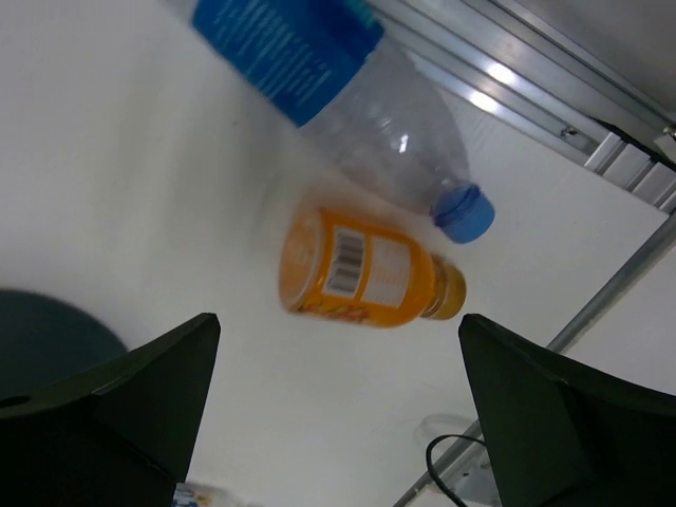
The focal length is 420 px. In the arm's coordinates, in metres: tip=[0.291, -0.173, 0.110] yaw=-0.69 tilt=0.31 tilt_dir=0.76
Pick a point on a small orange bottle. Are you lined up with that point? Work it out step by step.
Small orange bottle: pixel (351, 269)
Spot straight below the gripper: (332, 210)
Offset right in the image ~ 0.008 m
Offset up in the image ~ -0.023 m
Image right, in the arm's axes = (cos(yaw), sin(yaw)) = (cos(-0.69), sin(-0.69)) = (0.771, -0.637)
Image up, in the arm's axes = (-sin(yaw), cos(yaw)) = (0.637, 0.771)
Move = offset right * image right + offset up * image up = 0.008 * (0.771, -0.637) + (-0.023) * (0.637, 0.771) = (-0.008, -0.023) m
New position = tip + move = (0.291, -0.173) + (-0.008, -0.023) = (0.283, -0.196) m
Distance to move = sqrt((-0.008)**2 + (-0.023)**2) = 0.024 m
Lined up (within 0.02 m)? 0.024 >= 0.02, so no
